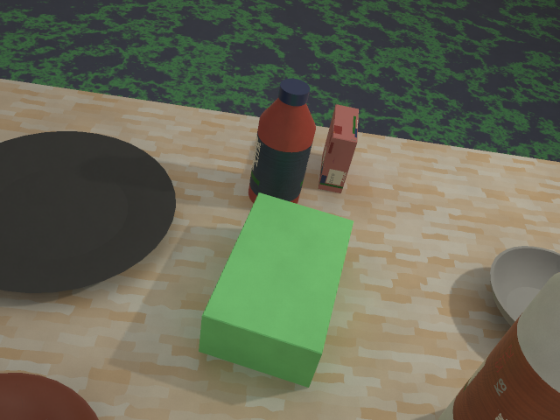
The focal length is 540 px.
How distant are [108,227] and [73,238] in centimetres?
3.6

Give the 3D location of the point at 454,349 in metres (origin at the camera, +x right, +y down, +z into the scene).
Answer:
(0.167, 0.133, 0.511)

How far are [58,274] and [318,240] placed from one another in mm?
242

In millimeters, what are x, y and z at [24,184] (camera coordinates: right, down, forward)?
(-273, -28, 574)

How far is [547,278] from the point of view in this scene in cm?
58.2

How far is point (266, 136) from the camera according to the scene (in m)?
0.546

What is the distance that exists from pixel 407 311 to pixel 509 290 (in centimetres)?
12.4

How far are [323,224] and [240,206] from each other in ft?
0.396

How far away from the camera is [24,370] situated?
43.2 centimetres

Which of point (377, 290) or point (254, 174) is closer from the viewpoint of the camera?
point (377, 290)

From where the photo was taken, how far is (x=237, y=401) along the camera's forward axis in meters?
0.441

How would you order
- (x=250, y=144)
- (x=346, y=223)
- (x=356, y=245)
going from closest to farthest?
(x=346, y=223) → (x=356, y=245) → (x=250, y=144)

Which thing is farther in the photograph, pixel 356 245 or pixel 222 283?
pixel 356 245

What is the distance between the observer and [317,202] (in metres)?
0.631

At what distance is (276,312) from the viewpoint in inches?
17.42

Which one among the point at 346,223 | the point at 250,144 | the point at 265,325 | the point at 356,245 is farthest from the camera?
the point at 250,144

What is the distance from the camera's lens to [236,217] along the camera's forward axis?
593 mm

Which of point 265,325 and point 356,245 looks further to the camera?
point 356,245

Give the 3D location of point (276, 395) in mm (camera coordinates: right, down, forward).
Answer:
(-3, 155, 450)

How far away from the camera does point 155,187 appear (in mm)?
587

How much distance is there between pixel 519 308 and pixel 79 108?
0.573 meters

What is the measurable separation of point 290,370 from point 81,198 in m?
0.292

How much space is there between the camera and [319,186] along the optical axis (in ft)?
2.120
